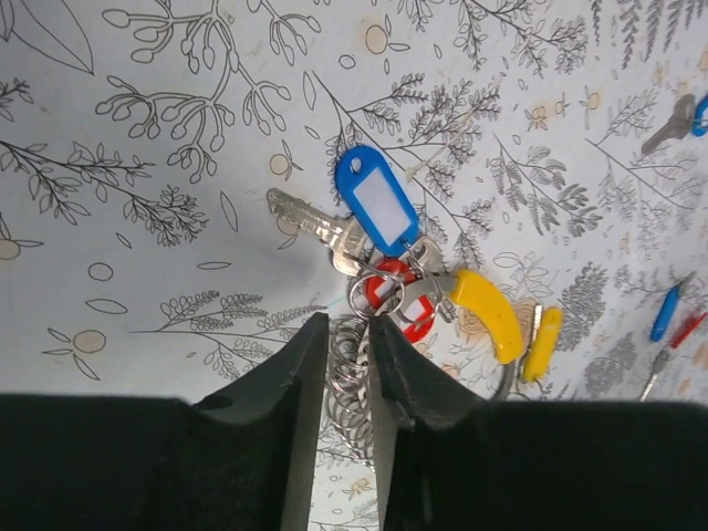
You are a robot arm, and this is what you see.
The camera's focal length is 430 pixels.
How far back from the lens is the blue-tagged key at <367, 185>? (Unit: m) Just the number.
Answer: 0.16
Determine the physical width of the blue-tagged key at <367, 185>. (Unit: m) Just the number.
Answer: 0.02
